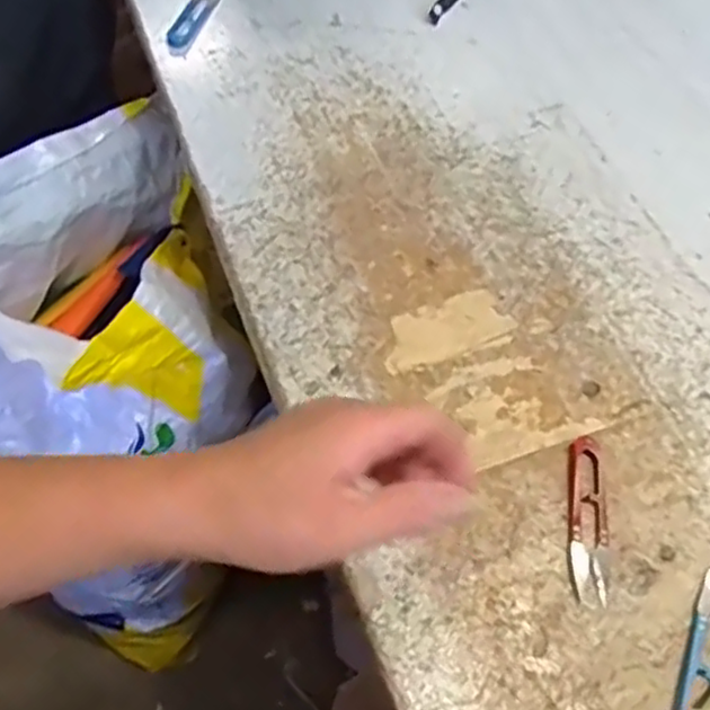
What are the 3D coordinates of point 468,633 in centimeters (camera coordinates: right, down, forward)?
(7.3, 17.9, 48.3)

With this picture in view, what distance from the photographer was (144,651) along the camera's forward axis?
1.134 metres

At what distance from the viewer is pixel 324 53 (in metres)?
0.768

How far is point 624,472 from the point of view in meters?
0.551

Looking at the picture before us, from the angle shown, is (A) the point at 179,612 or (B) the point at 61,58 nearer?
(B) the point at 61,58

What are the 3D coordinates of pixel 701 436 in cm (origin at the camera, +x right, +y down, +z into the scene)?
(26.1, 6.2, 57.3)

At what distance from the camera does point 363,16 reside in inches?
31.72

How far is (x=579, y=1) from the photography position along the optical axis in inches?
33.35

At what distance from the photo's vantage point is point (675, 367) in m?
0.604

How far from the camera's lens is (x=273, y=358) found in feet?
1.887

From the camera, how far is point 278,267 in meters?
0.620

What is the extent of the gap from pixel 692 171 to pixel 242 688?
1.022 metres

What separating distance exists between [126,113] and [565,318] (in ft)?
1.751

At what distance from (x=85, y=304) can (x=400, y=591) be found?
0.549 metres

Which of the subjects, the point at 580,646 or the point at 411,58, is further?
the point at 411,58

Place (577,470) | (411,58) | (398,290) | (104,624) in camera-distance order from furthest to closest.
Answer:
(104,624) > (411,58) > (398,290) > (577,470)

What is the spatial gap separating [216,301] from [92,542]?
2.020ft

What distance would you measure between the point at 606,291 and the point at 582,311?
0.107 ft

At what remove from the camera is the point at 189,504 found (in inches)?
10.71

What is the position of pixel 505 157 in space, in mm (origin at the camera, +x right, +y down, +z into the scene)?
(142, -186, 716)

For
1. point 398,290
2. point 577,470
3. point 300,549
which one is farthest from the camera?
point 398,290

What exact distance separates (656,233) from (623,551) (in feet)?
0.990

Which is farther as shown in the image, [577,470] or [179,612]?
[179,612]
